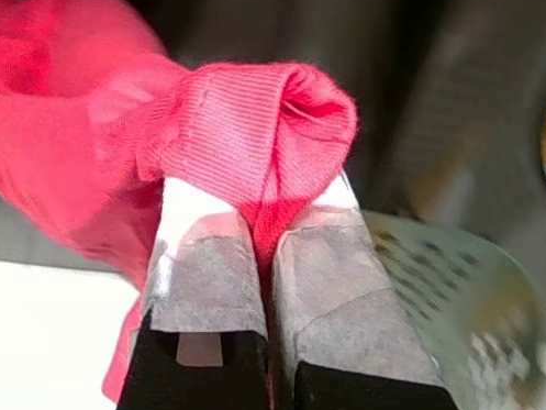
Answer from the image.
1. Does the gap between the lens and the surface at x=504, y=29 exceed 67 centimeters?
no
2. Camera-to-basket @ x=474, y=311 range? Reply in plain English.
The basket @ x=474, y=311 lies at roughly 76.2 centimeters from the camera.
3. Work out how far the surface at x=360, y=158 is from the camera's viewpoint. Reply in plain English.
Looking through the camera, the surface at x=360, y=158 is about 66.1 centimeters away.
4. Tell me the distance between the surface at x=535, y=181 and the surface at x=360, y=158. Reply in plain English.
The actual distance between the surface at x=535, y=181 and the surface at x=360, y=158 is close to 14.6 centimeters.
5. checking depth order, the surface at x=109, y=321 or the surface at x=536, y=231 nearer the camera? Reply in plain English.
The nearer to the camera, of the surface at x=109, y=321 and the surface at x=536, y=231, is the surface at x=536, y=231.
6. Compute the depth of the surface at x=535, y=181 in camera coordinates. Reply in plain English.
From the lens, the surface at x=535, y=181 is about 61.4 centimeters away.
